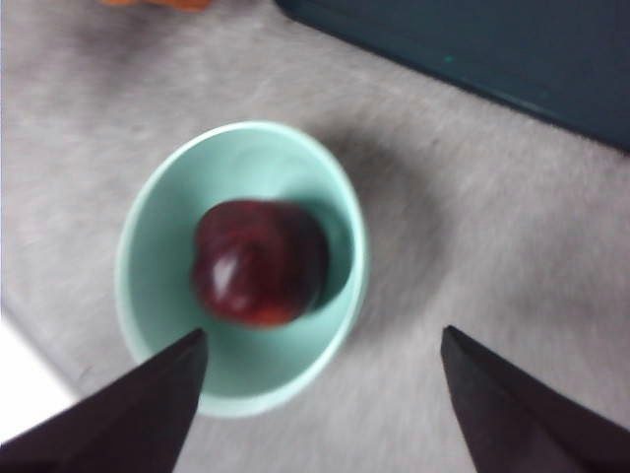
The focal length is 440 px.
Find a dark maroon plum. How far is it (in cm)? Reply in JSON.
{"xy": [261, 261], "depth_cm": 18.2}
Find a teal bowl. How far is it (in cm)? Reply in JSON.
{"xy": [248, 160], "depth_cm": 21.7}
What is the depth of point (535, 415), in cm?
7.7
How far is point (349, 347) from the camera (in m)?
0.220
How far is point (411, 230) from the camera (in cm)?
21.6
